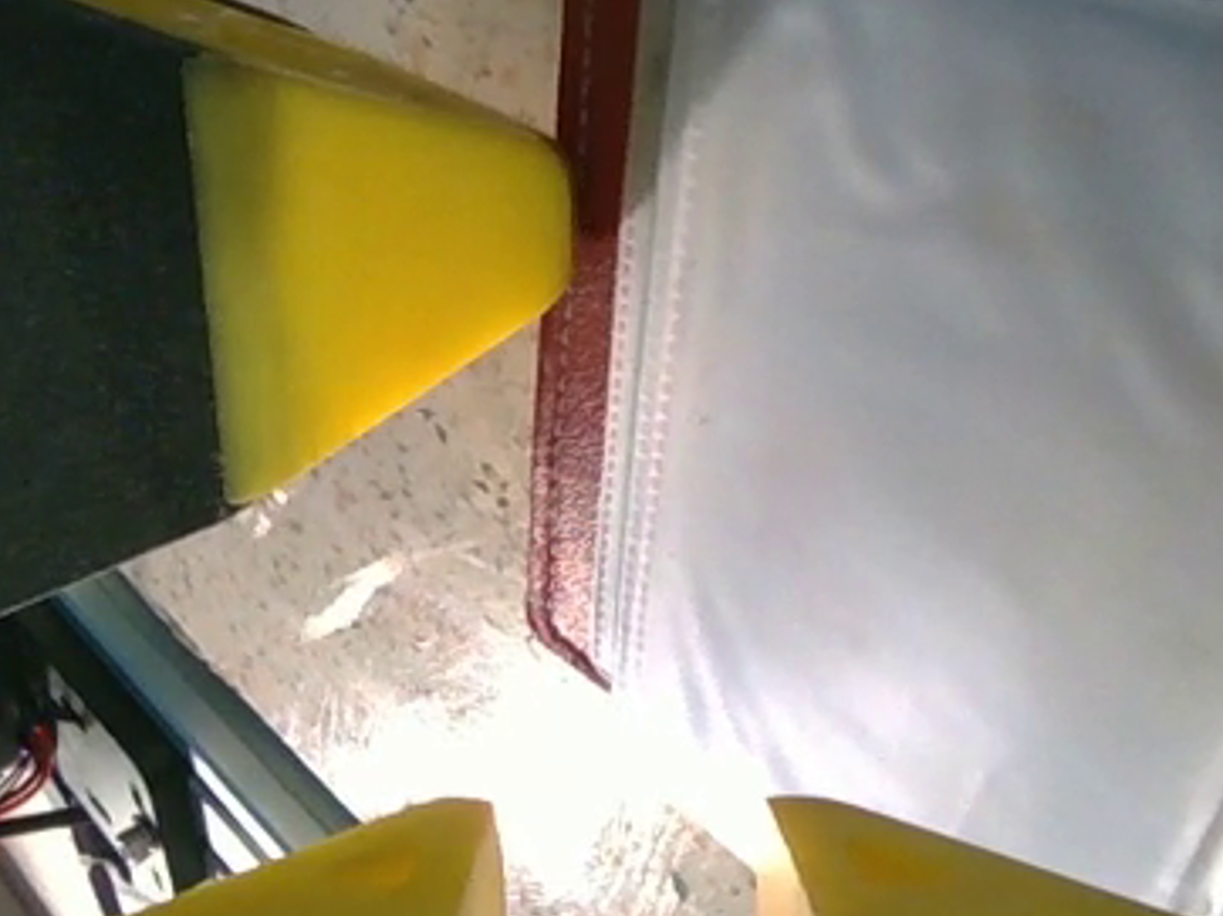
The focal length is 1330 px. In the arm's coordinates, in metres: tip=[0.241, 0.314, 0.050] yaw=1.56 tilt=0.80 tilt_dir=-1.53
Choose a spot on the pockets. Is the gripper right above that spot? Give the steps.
Pockets: pixel (1113, 393)
Where the gripper would land: (890, 656)
Offset right in the picture: about 0.015 m
Offset up in the picture: about 0.031 m
Picture right, in the arm's axes = (cos(yaw), sin(yaw)) = (cos(1.56), sin(1.56)) = (0.011, 1.000)
Picture up, in the arm's axes = (-sin(yaw), cos(yaw)) = (-1.000, 0.011)
Move = offset right * picture right + offset up * picture up = 0.015 * (0.011, 1.000) + 0.031 * (-1.000, 0.011) = (-0.031, 0.015) m
Target = tip + move = (0.241, 0.314) + (-0.031, 0.015) = (0.210, 0.329) m
Length of the move = sqrt((-0.031)^2 + 0.015^2) = 0.034 m
Lined up (within 0.02 m)? 0.034 >= 0.02, so no
